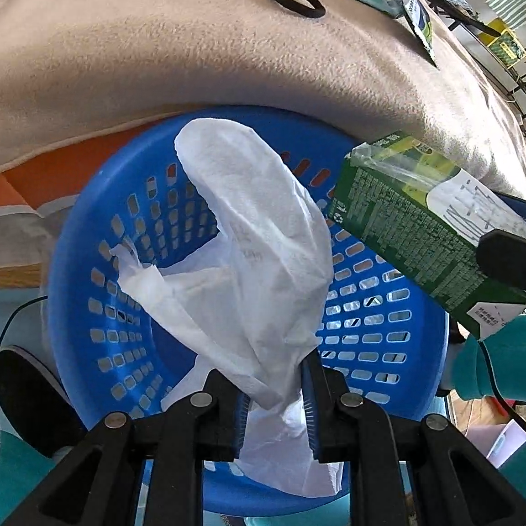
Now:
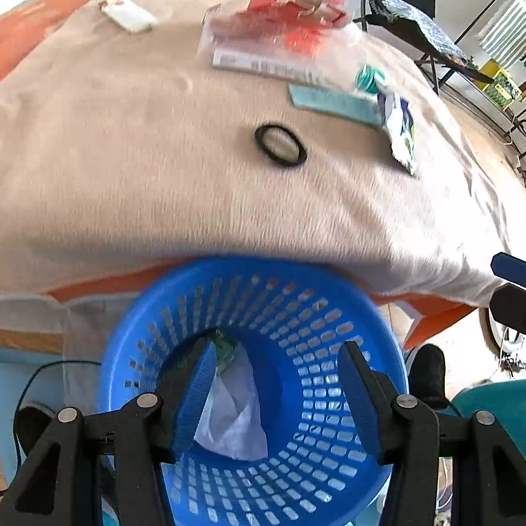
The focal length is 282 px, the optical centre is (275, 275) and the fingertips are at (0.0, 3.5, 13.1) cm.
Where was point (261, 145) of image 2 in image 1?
out of view
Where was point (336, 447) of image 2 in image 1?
[358, 372]
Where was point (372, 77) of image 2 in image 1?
out of view
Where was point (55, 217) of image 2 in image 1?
[30, 52]
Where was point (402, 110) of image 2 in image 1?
[419, 6]
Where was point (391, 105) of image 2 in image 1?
out of view
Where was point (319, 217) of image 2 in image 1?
[344, 59]
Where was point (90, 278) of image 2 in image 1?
[61, 143]
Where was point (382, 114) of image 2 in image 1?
[398, 5]
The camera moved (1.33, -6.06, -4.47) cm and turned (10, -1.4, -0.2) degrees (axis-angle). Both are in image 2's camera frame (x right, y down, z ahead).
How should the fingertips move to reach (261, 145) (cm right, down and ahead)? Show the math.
Match in image 1: out of view, so can't triangulate
Estimated depth ≈ 17.9 cm
Right of the camera ≈ -1.0 cm
Down from the camera ≈ -8.9 cm
Offset = (right, down, depth) - fingertips = (-1.0, -8.9, 17.9) - (0.0, 3.5, 13.1) = (-1.0, -12.4, 4.8) cm
Would closing now pinch that exact spot? no
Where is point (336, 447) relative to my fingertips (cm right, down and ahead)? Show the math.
Match in image 1: (358, 372)
Lens distortion: too large to triangulate
Estimated depth ≈ 25.6 cm
Right of the camera ≈ 6.5 cm
Down from the camera ≈ 18.5 cm
Offset = (right, down, depth) - fingertips = (6.5, 18.5, 25.6) - (0.0, 3.5, 13.1) = (6.5, 15.0, 12.5) cm
Would closing now pinch that exact spot? no
